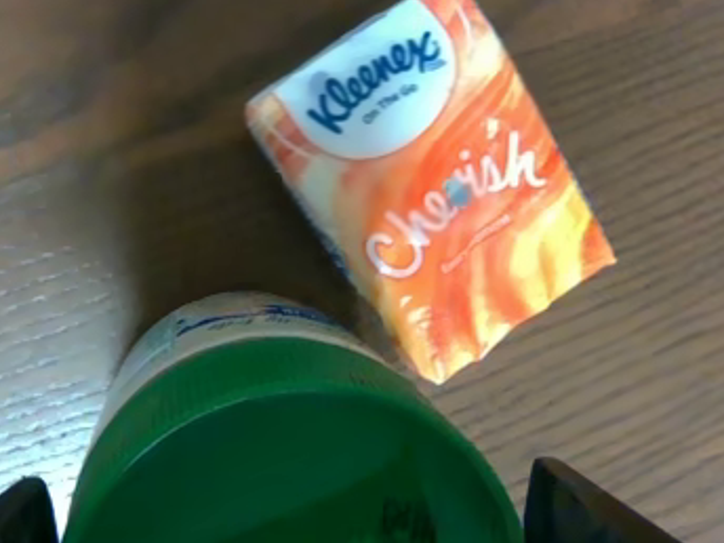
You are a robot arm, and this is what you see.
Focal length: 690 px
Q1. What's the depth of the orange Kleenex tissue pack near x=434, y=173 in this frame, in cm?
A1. Maybe 14.3 cm.

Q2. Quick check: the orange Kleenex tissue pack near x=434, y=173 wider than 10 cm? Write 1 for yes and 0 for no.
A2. 0

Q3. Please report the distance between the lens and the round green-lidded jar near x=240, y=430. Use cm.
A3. It's about 8.6 cm away.

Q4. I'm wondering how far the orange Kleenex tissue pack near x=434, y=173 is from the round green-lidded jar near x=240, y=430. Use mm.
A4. roughly 80 mm

